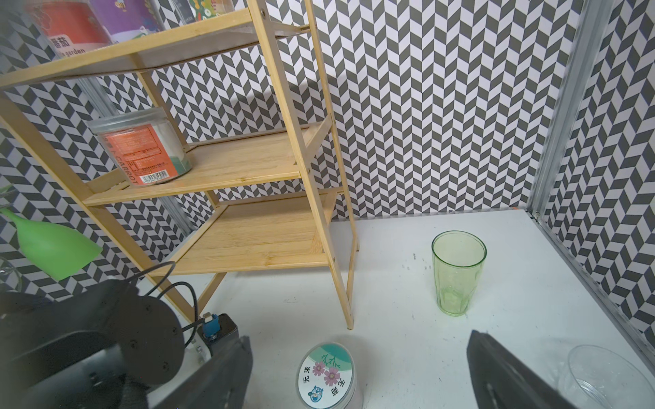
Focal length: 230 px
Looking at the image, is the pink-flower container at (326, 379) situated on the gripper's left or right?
left
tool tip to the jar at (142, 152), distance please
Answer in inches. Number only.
14.5
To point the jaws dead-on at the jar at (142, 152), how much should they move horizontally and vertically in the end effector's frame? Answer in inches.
10.9 left and 0.8 up
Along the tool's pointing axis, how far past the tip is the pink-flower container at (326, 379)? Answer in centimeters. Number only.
11.4
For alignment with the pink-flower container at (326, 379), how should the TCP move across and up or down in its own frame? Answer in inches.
1.1 left and 8.8 down
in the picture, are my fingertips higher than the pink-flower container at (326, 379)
yes
